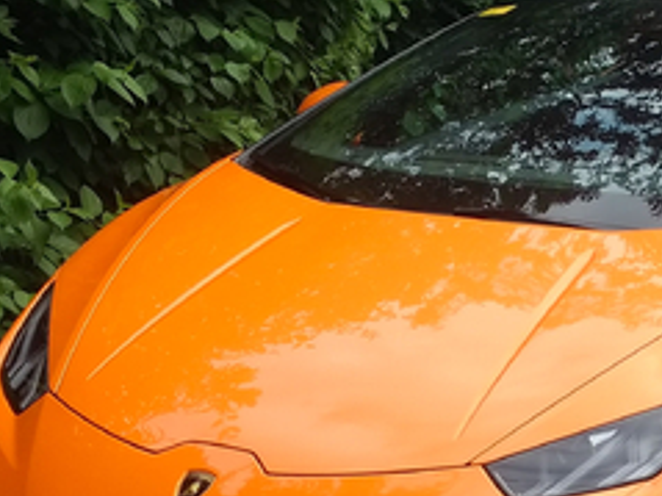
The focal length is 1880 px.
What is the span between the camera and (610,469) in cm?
297

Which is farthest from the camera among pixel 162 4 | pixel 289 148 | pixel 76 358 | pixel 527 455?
pixel 162 4

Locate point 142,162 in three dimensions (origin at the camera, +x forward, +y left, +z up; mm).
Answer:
(5831, 577, 264)

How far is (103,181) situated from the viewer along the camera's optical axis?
5.80 metres

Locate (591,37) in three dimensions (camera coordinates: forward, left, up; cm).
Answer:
(436, -61, 49)

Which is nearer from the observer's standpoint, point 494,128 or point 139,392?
point 139,392

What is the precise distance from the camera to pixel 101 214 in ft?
18.5

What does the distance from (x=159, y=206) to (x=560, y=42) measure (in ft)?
3.31

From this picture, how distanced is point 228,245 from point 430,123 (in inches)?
24.7

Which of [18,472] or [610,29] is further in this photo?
[610,29]

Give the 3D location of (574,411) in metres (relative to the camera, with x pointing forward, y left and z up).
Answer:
(3.05, -0.40, -0.27)

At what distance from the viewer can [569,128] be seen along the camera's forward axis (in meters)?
4.01

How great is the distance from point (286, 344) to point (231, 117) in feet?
8.67

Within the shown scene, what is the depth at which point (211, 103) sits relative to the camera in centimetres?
604

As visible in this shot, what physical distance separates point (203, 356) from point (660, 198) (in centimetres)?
96

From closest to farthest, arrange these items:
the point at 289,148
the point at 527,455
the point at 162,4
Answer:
the point at 527,455
the point at 289,148
the point at 162,4

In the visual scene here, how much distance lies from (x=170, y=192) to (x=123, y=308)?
0.71 m

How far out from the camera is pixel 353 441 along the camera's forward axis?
3103 millimetres

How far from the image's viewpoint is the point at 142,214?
4.27m

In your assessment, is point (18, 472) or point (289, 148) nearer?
point (18, 472)

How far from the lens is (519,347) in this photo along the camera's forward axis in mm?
3235

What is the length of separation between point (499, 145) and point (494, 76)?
0.35m

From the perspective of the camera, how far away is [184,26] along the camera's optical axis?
5863 millimetres
